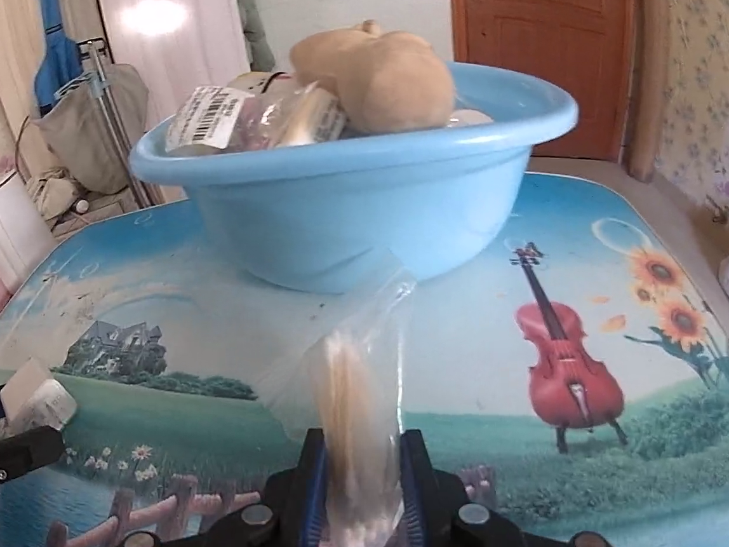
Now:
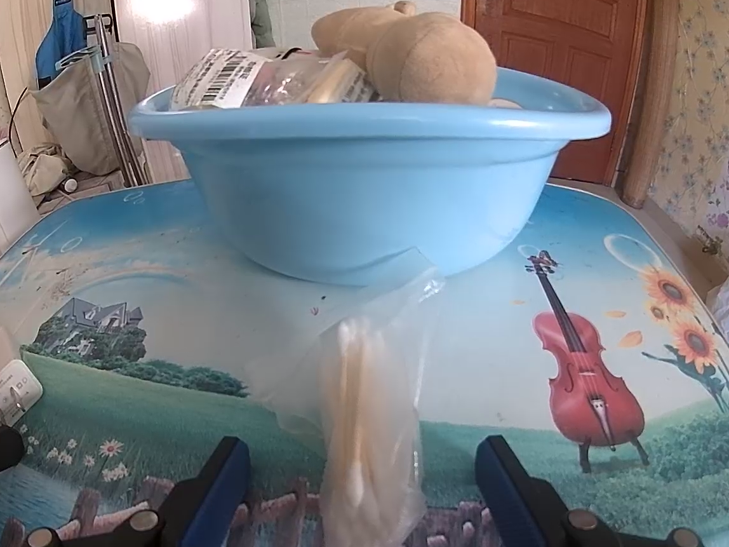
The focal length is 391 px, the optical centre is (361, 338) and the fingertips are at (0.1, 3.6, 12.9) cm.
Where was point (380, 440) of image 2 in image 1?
[365, 438]
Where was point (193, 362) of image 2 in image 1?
[209, 372]
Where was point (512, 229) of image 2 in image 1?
[493, 224]
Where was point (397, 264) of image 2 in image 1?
[384, 271]
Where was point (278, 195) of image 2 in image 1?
[268, 221]
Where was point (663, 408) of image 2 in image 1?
[645, 389]
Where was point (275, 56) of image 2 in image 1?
[257, 86]
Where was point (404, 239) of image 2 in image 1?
[387, 247]
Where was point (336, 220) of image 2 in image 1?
[323, 239]
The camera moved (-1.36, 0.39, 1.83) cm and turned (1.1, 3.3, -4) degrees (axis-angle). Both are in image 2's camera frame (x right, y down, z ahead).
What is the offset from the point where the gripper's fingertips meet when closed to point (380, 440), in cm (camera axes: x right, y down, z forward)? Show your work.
Match in image 1: (365, 438)
Lens distortion: small
Without the rotation = (365, 438) rotated by (-1.1, -3.3, 4) degrees = (335, 445)
Shift in x = 335 - 380 = -45 px
Pixels from centre = 335 - 361 = -26 px
Depth = (focal length * move right - pixels from centre * move ahead) / shift = (391 * (-1.36) - (-26) * 1.83) / (-45) = (-531.76 - (-47.58)) / (-45) = -484.18 / (-45) = 10.8 cm
Right of the camera = (x - centre x) * depth / focal length = (380 - 361) * 10.8 / 391 = 0.5 cm
Down from the camera = (y - centre y) * depth / focal length = (440 - 338) * 10.8 / 391 = 2.8 cm
From the fingertips = (right, down, depth) - fingertips = (0.5, 2.8, 10.8) - (0.1, 3.6, 12.9) = (0.4, -0.8, -2.1) cm
If I closed now, would that point be between the fingertips? maybe
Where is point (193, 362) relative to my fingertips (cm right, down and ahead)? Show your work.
Match in image 1: (209, 372)
Lens distortion: small
Without the rotation = (209, 372) rotated by (-1.1, -3.3, 4) degrees = (180, 369)
Shift in x = 180 - 193 = -13 px
Pixels from centre = 180 - 361 = -181 px
Depth = (focal length * move right - pixels from centre * move ahead) / shift = (391 * (-1.36) - (-181) * 1.83) / (-13) = (-531.76 - (-331.23)) / (-13) = -200.53 / (-13) = 15.4 cm
Right of the camera ~ -7.1 cm
Down from the camera ~ 1.0 cm
From the fingertips = (right, down, depth) - fingertips = (-7.1, 1.0, 15.4) - (0.1, 3.6, 12.9) = (-7.2, -2.6, 2.5) cm
If I closed now, would that point be between the fingertips? no
